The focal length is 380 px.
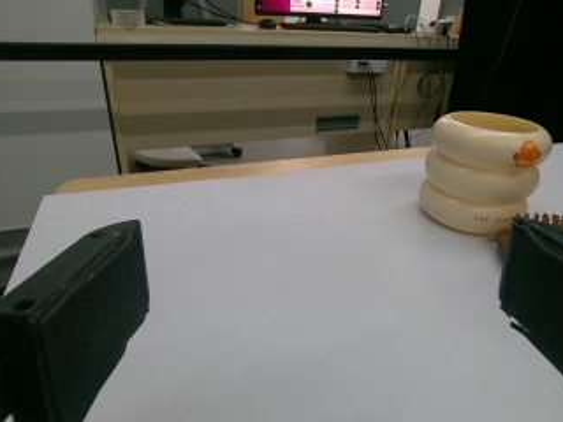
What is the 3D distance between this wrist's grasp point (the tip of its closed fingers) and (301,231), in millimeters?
244

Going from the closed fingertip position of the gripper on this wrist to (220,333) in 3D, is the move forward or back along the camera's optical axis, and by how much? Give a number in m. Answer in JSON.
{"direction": "forward", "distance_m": 0.125}

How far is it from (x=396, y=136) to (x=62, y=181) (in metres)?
1.410

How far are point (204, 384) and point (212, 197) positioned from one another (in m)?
0.236

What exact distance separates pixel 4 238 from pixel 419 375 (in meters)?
1.546

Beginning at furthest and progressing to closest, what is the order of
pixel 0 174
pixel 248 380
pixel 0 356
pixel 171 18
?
1. pixel 171 18
2. pixel 0 174
3. pixel 248 380
4. pixel 0 356

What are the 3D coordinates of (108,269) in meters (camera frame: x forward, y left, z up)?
(0.074, 0.034, -0.012)

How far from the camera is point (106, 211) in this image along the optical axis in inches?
14.56

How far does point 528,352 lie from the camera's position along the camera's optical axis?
234mm

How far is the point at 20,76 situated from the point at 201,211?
113.9cm

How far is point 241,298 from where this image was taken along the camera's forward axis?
10.52 inches

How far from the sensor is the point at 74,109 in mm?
1247

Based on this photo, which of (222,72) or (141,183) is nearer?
(141,183)

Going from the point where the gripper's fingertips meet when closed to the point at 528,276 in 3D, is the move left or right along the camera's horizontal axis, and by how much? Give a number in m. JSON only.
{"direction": "right", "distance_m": 0.042}

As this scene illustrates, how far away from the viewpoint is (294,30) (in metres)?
1.460

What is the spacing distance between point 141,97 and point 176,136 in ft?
0.610

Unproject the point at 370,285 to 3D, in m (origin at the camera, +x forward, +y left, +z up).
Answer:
(0.286, -0.067, -0.056)

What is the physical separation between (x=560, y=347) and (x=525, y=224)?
26mm

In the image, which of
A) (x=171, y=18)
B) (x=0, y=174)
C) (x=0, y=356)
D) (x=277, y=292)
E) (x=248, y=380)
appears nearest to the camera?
(x=0, y=356)

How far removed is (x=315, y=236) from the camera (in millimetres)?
348

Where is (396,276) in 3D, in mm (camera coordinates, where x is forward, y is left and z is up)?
(298, -90, -52)

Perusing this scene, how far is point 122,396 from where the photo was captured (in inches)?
7.65

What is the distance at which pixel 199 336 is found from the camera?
0.233 metres

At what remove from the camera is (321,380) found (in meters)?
0.209

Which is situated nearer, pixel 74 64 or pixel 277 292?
pixel 277 292

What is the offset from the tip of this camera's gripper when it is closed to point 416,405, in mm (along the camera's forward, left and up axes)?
(85, -59, -95)
